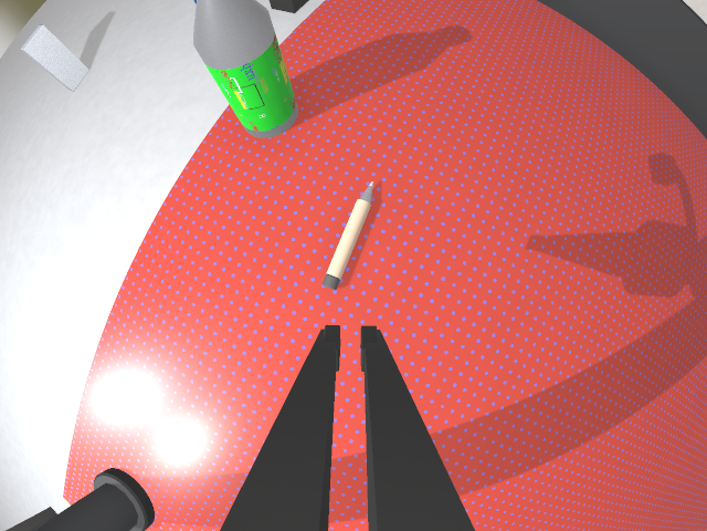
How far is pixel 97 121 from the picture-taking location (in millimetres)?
1127

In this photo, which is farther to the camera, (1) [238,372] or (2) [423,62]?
(2) [423,62]

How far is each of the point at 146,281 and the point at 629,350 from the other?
0.55 meters

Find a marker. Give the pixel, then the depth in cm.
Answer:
[348, 239], 28.1 cm

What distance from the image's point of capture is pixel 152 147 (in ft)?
3.56

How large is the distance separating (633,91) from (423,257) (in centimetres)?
46.2

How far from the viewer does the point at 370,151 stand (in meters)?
0.31

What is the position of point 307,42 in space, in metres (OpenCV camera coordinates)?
(-0.057, -0.275, 0.331)

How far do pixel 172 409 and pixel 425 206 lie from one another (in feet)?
1.08

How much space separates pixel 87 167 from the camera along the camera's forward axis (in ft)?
3.58

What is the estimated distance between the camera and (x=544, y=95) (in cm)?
31.5

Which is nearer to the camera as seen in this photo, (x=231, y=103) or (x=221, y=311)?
(x=231, y=103)

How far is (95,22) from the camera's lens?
1.27m

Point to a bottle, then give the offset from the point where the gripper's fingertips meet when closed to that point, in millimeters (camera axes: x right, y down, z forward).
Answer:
(246,63), offset (-79, -182, 62)

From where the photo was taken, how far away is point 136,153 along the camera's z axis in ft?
3.56

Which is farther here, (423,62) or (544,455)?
(423,62)

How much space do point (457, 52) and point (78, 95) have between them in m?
1.99

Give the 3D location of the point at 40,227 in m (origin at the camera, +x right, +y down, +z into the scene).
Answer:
(-1.561, -0.190, 1.063)

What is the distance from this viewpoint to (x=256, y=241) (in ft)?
0.98
